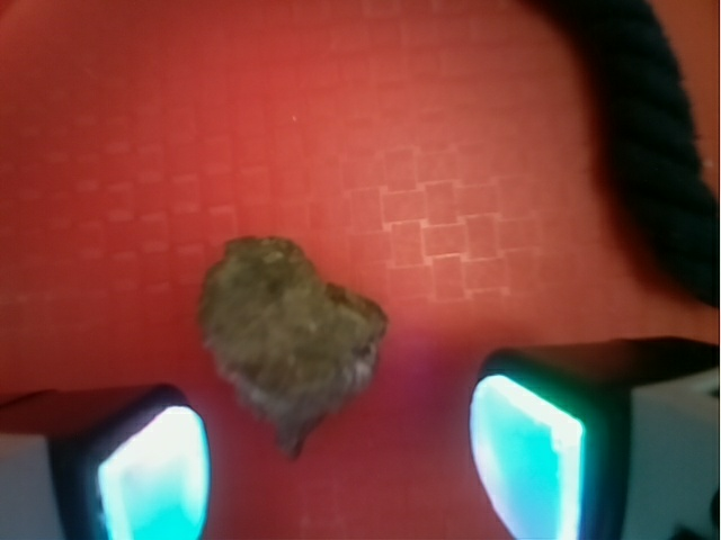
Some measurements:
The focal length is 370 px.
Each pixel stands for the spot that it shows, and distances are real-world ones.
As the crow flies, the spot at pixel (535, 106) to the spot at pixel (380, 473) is 10.2 centimetres.
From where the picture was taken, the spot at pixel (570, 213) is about 9.2 centimetres away.
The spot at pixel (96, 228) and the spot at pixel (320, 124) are 6.5 centimetres apart.
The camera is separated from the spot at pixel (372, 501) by 9.2 centimetres.
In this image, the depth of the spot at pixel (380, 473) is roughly 9.2 centimetres.
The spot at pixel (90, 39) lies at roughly 9.7 centimetres from the camera.
